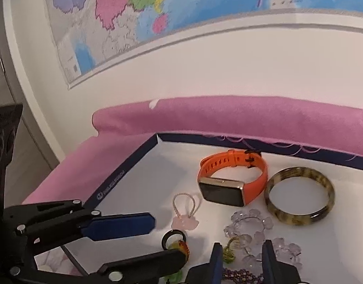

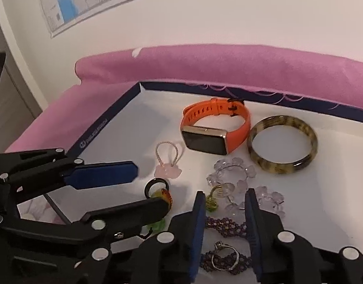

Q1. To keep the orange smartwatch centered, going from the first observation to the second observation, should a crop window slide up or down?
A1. up

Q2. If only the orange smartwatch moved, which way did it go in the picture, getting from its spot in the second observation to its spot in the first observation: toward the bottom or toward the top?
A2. toward the bottom

